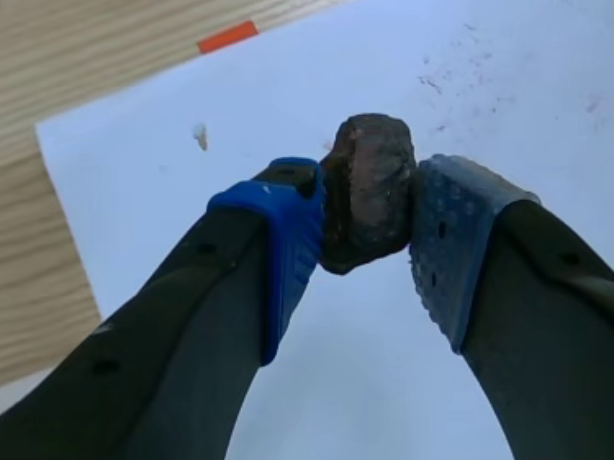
> I'd like the distance from the camera to the spot at 341,215.
About 15.0 centimeters
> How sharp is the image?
Somewhat soft and low resolution.
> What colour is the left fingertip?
The left fingertip is bright blue.
> Report the depth value at the spot at 349,295.
About 20.7 centimeters
> Which is farther out, the spot at 100,226 or the brown mineral at 370,190?
The spot at 100,226
> For the log: distance between the brown mineral at 370,190 and the spot at 343,33?
About 8.0 centimeters
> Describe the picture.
A gripper with two dark fingers and blue-toned tips holds a dark brown, rock-like lump above a white sheet on a wood-grain surface.
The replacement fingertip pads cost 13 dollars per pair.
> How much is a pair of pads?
A pair of pads costs 13 dollars.
